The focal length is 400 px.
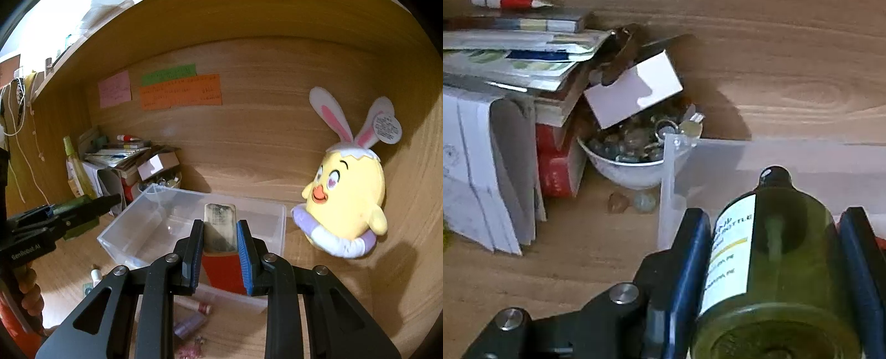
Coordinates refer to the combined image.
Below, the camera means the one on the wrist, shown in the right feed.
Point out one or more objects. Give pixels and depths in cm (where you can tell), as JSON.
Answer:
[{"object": "green bottle", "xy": [777, 283], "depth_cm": 7.7}, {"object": "tabletop", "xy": [455, 315]}]

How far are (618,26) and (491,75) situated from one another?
0.15 metres

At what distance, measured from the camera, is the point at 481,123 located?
217mm

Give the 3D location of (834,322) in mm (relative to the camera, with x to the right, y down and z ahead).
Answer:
(32, 30, 71)

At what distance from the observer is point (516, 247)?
0.29m

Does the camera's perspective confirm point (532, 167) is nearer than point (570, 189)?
Yes

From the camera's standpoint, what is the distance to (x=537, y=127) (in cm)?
28.5

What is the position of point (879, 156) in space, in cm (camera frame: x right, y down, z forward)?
(17.0, -1.5, 28.3)

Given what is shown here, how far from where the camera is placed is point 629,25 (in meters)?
0.31

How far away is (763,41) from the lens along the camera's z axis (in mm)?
341

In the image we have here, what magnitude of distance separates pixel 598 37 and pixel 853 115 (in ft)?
0.91

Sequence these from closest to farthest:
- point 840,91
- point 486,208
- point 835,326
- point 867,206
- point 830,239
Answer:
point 835,326, point 830,239, point 486,208, point 867,206, point 840,91

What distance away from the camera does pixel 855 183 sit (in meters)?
0.30

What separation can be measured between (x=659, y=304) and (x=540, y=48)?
0.22 m

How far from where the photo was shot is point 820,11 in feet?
1.04

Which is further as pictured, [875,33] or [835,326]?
[875,33]

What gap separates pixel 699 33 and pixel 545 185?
0.19 meters

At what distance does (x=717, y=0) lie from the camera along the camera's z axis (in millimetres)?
319
